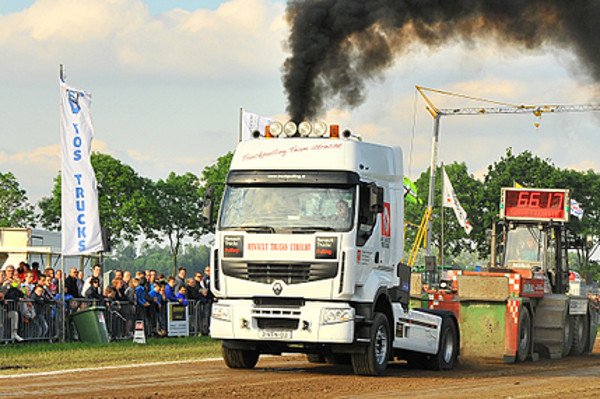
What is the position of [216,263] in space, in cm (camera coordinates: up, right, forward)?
(-103, -134, 1577)

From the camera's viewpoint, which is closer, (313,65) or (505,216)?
(313,65)

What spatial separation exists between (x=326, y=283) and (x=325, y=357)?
15.5ft

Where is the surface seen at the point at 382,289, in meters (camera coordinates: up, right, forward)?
(-1.45, 1.33, 15.92)

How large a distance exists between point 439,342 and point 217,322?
182 inches

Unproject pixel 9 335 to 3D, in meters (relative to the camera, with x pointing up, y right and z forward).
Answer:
(-2.86, -6.13, 20.76)

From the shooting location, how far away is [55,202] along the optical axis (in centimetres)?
7145

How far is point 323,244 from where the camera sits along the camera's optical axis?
15.0 meters

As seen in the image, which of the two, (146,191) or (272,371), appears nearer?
(272,371)

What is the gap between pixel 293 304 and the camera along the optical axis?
15.2 meters

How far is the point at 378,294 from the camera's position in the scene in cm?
1576

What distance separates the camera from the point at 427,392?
552 inches

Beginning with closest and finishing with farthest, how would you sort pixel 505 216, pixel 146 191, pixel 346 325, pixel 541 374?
pixel 346 325
pixel 541 374
pixel 505 216
pixel 146 191

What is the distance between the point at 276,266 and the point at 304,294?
2.00 feet

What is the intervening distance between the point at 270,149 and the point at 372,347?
3603mm

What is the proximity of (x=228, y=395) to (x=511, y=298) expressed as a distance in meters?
9.13

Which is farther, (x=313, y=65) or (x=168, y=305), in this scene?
(x=168, y=305)

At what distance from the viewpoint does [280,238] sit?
1523 centimetres

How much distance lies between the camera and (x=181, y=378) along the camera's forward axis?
49.7 feet

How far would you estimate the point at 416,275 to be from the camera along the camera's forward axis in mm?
20150

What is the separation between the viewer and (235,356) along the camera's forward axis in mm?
16927

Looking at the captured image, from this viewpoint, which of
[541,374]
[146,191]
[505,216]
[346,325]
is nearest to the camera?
[346,325]

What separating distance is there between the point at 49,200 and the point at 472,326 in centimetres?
5827
